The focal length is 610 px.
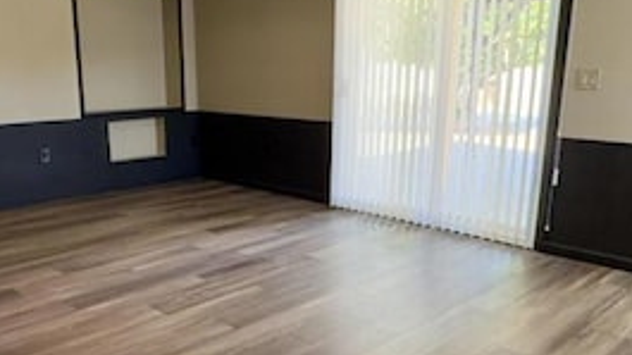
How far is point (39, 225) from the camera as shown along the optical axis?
5.07 m

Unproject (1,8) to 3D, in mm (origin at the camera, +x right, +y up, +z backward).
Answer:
(-2847, 1509, -5403)

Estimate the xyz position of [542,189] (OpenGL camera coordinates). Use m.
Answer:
(1.57, -0.10, -4.51)

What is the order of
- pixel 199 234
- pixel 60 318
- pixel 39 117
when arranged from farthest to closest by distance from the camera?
1. pixel 39 117
2. pixel 199 234
3. pixel 60 318

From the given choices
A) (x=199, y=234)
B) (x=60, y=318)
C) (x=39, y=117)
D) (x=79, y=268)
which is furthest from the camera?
(x=39, y=117)

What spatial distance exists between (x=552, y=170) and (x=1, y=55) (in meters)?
4.73

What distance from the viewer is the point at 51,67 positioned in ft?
19.1

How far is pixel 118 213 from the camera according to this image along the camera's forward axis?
18.2 feet

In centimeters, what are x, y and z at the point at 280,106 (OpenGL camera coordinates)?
(-40, 70, -626)

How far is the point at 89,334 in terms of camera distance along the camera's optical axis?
298 cm

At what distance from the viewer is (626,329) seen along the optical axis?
3265 mm

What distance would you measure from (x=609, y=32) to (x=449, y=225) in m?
1.76

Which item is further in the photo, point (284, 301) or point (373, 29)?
point (373, 29)

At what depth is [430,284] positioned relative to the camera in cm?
381

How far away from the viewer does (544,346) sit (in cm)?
303

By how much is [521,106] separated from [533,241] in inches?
38.5

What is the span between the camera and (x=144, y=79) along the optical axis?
6.75 metres

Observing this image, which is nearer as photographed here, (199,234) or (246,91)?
(199,234)

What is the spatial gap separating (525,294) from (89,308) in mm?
2531

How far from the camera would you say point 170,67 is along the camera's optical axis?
6953 mm

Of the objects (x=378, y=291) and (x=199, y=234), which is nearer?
(x=378, y=291)

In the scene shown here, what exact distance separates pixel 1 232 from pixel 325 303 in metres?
2.98

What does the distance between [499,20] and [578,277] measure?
1.85 metres
